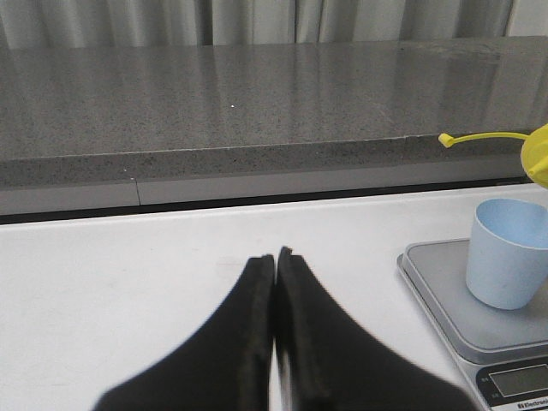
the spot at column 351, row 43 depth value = 1.114 m.
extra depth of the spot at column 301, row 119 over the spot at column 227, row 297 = 0.545 m.
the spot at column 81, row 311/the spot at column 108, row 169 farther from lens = The spot at column 108, row 169.
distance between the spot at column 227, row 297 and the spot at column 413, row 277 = 0.385 m.
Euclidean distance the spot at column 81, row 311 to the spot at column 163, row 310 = 0.083 m.
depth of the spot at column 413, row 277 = 0.441 m.
